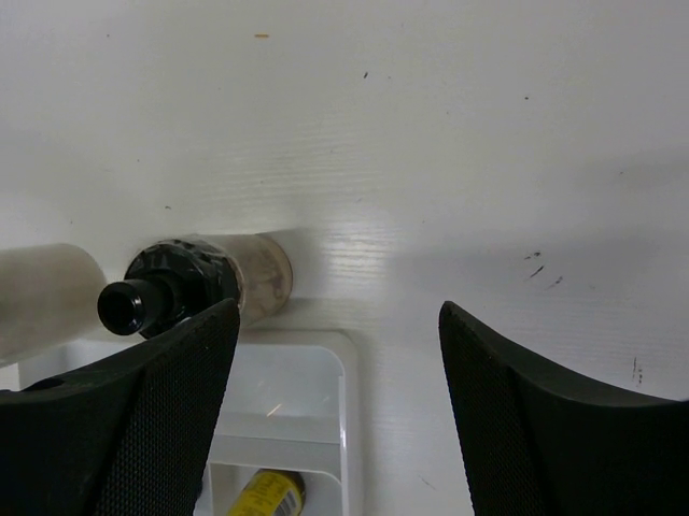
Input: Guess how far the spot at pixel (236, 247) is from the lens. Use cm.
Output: ~25.5 centimetres.
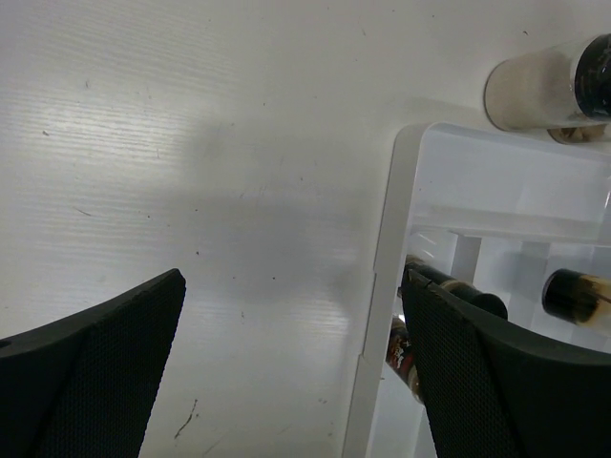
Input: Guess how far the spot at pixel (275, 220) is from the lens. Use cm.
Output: ~31.0 centimetres.
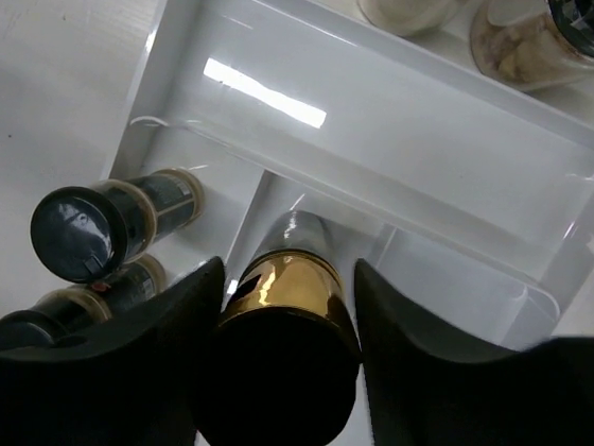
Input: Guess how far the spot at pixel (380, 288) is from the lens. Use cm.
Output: ~11.0 centimetres.
